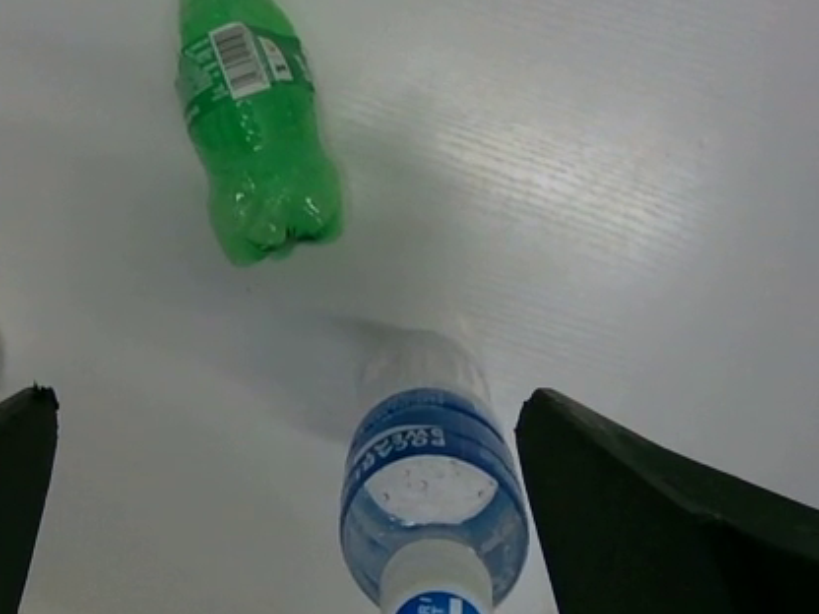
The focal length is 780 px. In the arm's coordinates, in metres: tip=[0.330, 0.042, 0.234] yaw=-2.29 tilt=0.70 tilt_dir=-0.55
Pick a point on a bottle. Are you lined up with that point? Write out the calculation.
Bottle: pixel (243, 77)
Spot straight below the gripper: (356, 252)
Offset right in the picture ≈ -0.045 m
Offset up in the picture ≈ 0.080 m
Picture right, in the arm's axes = (cos(yaw), sin(yaw)) = (cos(-2.29), sin(-2.29)) = (-0.659, -0.752)
Picture up, in the arm's axes = (-sin(yaw), cos(yaw)) = (0.752, -0.659)
Move = offset right × picture right + offset up × picture up = -0.045 × (-0.659, -0.752) + 0.080 × (0.752, -0.659) = (0.090, -0.019) m
New position = tip + move = (0.330, 0.042) + (0.090, -0.019) = (0.420, 0.023) m
Length of the move = √(0.090² + (-0.019)²) = 0.092 m
Lined up (within 0.02 m)? 0.092 ≥ 0.02, so no
